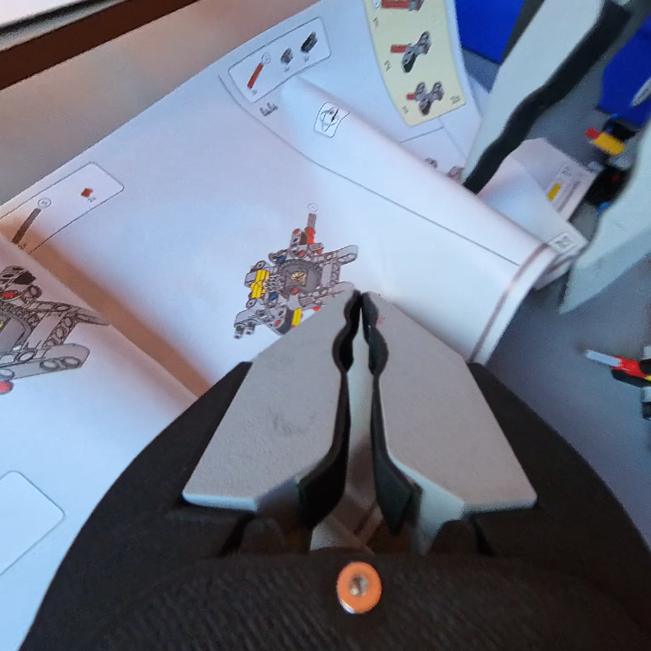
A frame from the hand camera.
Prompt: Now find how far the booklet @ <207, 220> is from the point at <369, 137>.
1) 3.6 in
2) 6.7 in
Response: 1)

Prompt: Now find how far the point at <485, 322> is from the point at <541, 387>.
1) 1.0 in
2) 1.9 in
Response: 2)

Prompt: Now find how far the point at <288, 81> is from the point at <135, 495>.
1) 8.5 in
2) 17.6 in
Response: 1)

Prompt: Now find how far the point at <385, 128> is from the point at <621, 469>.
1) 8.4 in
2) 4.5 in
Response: 1)

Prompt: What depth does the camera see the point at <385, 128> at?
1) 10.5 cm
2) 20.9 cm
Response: 2)

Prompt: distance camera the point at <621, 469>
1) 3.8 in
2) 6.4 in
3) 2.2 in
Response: 2)

